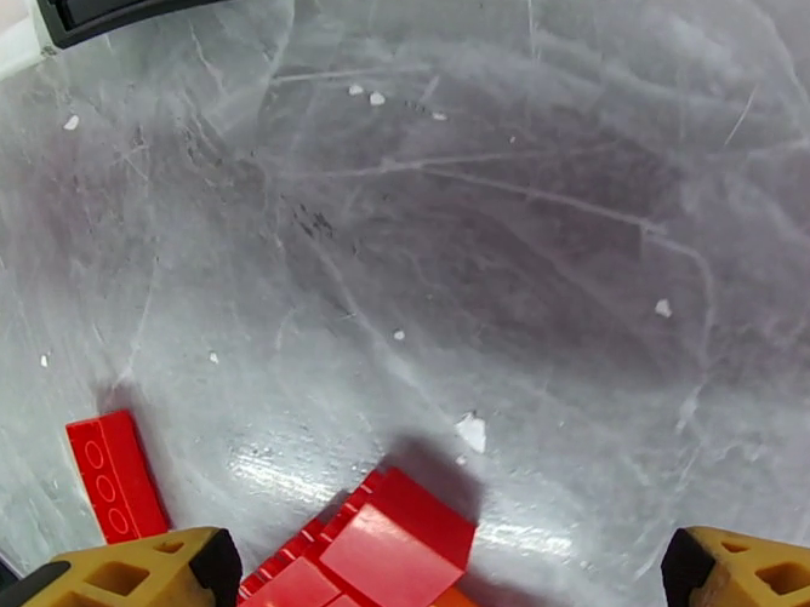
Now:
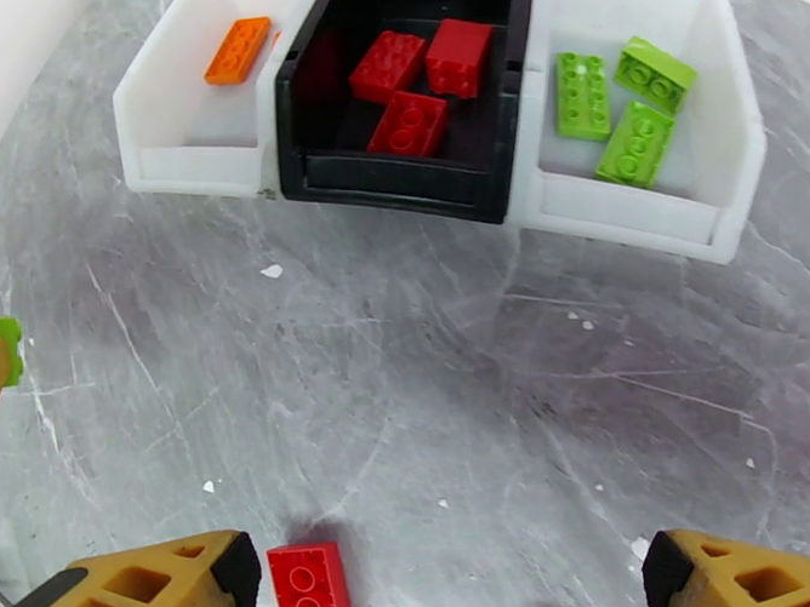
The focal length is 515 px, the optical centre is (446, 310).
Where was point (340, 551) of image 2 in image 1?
[135, 420]
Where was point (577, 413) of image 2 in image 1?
[362, 225]
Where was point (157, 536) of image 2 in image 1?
[24, 419]
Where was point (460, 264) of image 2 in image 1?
[225, 58]
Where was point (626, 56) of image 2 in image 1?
out of view
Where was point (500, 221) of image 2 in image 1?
out of view
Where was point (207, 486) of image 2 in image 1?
[43, 361]
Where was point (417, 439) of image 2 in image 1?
[183, 279]
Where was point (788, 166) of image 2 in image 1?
out of view
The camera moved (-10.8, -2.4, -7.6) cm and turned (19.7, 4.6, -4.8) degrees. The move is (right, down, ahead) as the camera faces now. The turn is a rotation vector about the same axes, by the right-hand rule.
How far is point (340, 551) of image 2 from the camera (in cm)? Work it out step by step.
In image 1: (135, 420)
Lens distortion: too large to triangulate
Depth by eye ≈ 23.4 cm
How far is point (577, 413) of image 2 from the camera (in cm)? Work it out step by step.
In image 1: (362, 225)
Lens distortion: small
With the camera's turn undone = (362, 225) rotated by (-19.7, -4.6, 4.8) degrees = (319, 395)
Parallax in x = 319 - 577 = -258 px
Pixels from centre = 319 - 446 = -127 px
Depth = (focal length × move right - pixels from centre × move ahead) / parallax = (515 × (-10.8) - (-127) × (-7.6)) / (-258) = (-5562 - 965.2) / (-258) = -6527.2 / (-258) = 25.3 cm
